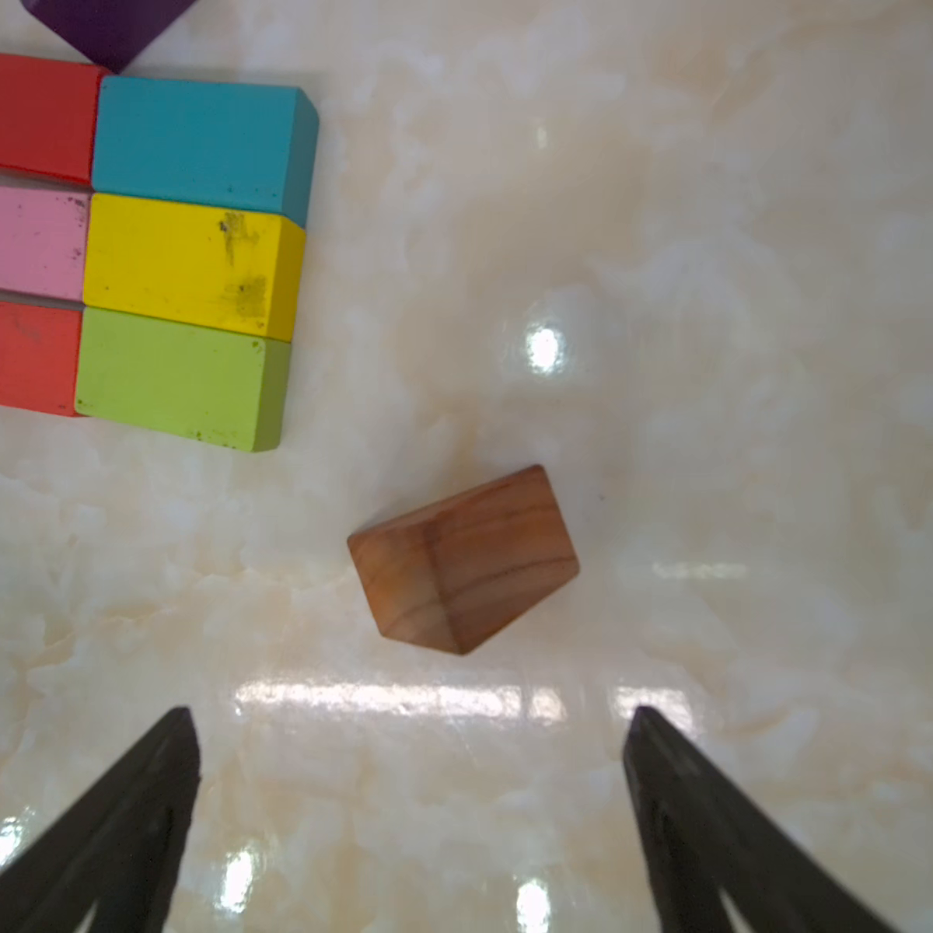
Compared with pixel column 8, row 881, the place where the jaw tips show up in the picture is higher.
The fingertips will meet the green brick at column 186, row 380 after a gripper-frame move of 6.4 cm to the left, 3.8 cm up and 7.6 cm forward.
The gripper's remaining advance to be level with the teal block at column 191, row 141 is 9.7 cm.
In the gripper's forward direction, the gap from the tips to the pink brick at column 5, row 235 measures 10.4 cm.
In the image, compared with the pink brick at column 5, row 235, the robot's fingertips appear lower.
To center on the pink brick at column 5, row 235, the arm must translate left.
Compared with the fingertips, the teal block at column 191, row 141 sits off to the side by 6.0 cm to the left.
